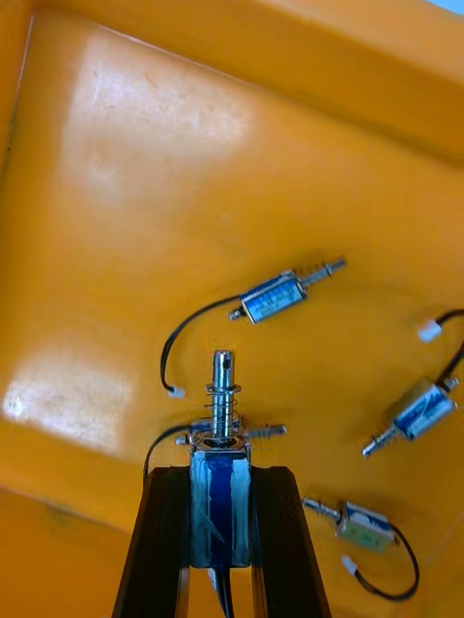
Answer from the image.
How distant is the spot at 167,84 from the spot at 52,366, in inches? 6.3 in
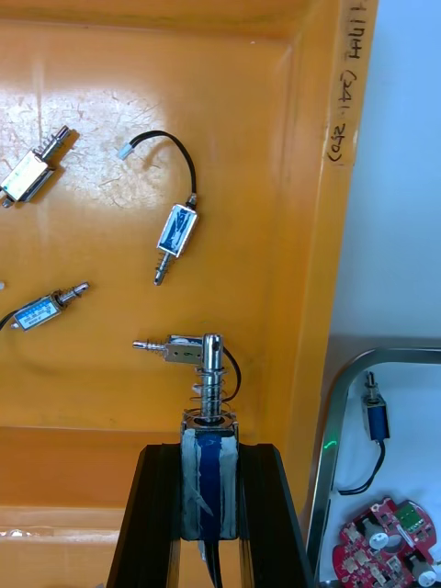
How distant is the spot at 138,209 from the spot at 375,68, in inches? 6.7 in
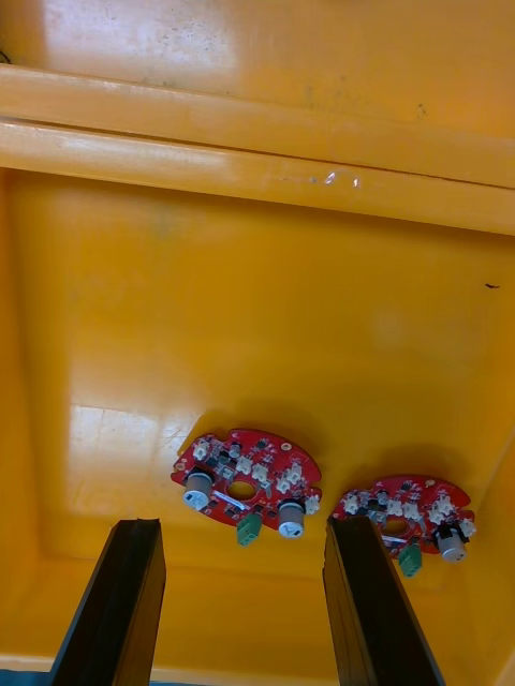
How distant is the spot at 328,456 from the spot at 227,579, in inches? 5.1 in
